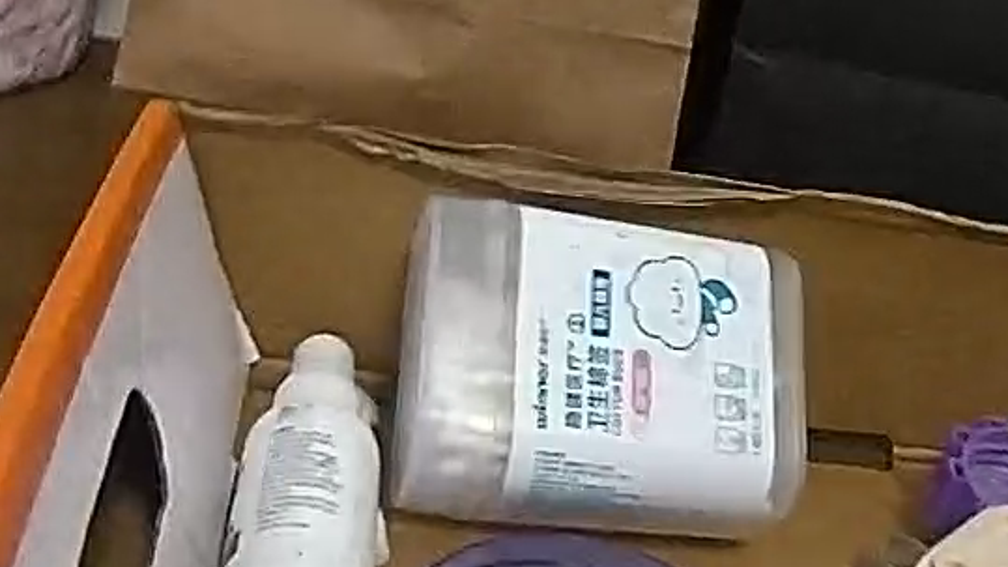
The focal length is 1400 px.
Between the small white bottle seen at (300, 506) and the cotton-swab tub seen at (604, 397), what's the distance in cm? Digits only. 6.7
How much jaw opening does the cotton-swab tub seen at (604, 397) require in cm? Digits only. 8.6
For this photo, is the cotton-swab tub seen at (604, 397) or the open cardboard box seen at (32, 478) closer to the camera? open cardboard box
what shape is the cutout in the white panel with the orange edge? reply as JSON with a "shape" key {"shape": "elongated oval"}
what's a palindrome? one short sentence A palindrome is a word or phrase that reads the same forwards and backwards.
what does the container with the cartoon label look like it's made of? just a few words clear plastic
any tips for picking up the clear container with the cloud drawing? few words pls grip gently, don't crush it
